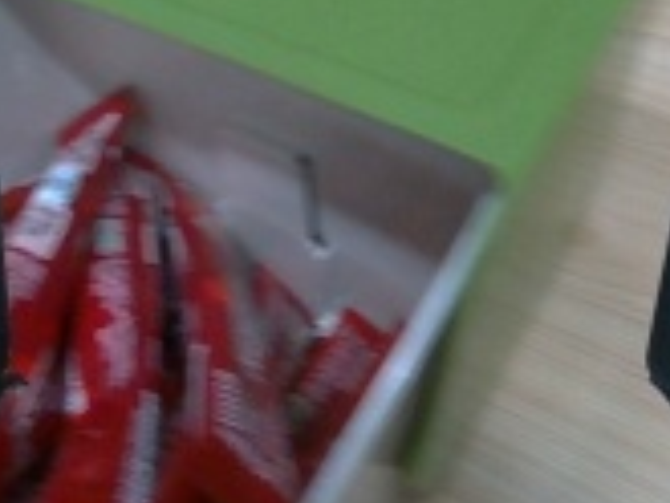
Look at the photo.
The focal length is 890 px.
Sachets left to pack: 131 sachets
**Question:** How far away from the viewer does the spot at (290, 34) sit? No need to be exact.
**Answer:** ~0.17 meters

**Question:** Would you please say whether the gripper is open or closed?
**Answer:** The gripper looks open, with its dark fingers apart at opposite edges of the photo.

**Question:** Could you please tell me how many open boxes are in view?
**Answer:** There is one open box in view.

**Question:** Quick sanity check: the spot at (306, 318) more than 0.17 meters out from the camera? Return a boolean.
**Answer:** true

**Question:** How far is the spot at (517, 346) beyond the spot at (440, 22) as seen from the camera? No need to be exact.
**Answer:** ~0.10 meters

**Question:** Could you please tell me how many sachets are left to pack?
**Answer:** There are 131 sachets left to pack.

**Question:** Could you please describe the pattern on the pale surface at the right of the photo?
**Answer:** A light wood grain

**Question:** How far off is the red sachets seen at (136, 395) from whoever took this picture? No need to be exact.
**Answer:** ~0.17 meters

